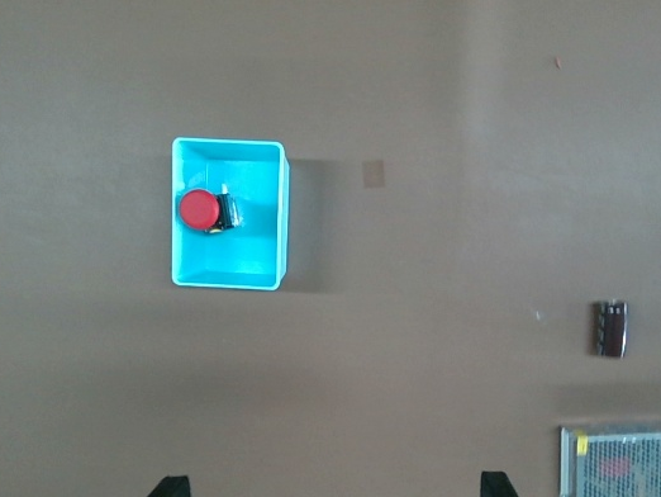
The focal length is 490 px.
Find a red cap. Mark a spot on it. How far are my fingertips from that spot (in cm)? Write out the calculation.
Where the fingertips would meet: at (339, 485), depth ≈ 16.4 cm
Red cap: at (198, 204), depth ≈ 47.0 cm
Ahead = object depth − fingertip depth = 47.0 − 16.4 = 30.6 cm
Right of the fingertips ≈ -15.4 cm
Down from the fingertips ≈ -15.3 cm
Total distance = √(ahead² + right² + down²) = √(30.6² + (-15.4)² + (-15.3)²) = 37.5 cm
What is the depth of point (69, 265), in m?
0.560
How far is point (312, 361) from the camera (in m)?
0.571
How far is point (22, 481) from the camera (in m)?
0.593
